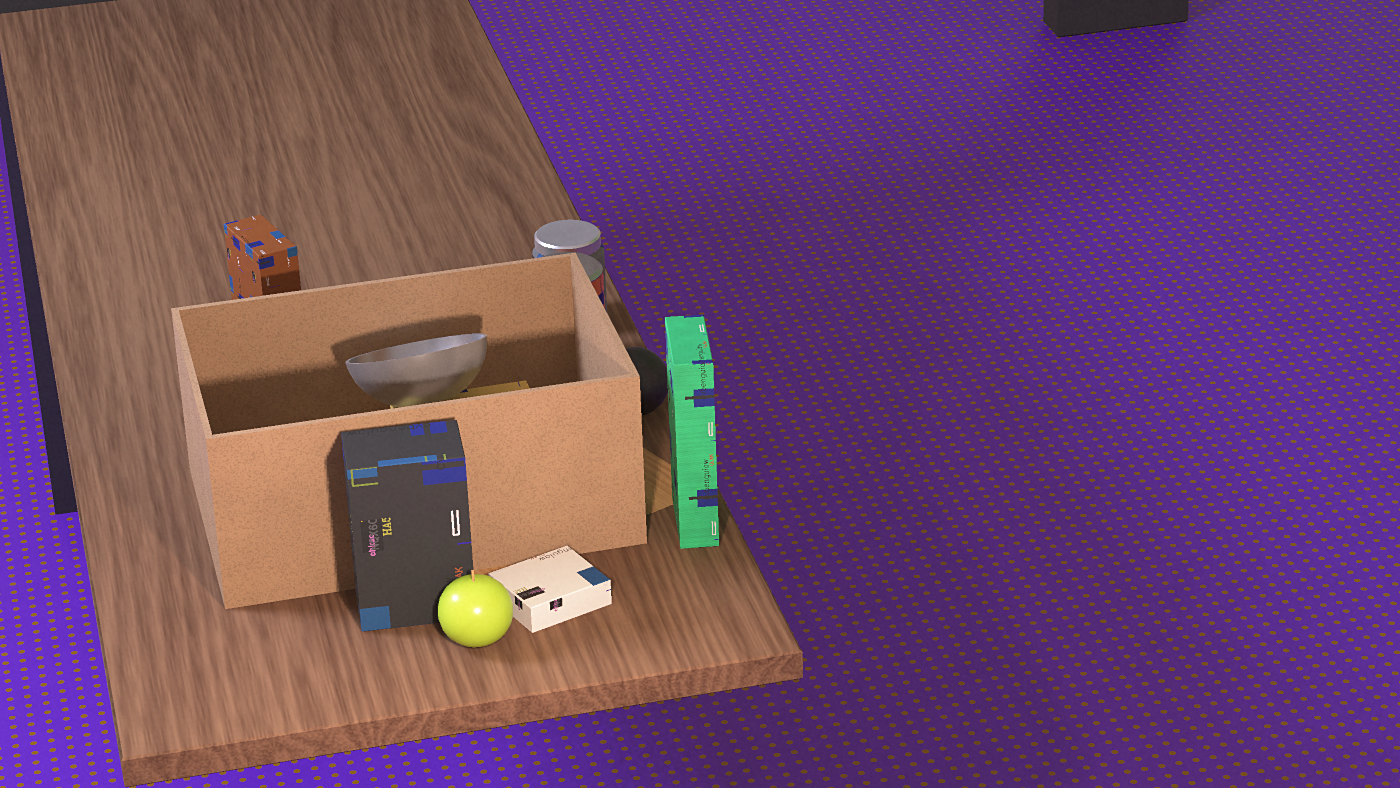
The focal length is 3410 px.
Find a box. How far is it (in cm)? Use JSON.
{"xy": [692, 431], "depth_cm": 299.5}
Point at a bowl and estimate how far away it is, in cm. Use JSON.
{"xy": [420, 369], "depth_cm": 305.3}
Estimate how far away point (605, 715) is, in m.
4.12
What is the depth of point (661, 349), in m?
4.96
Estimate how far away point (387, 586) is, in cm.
292.6
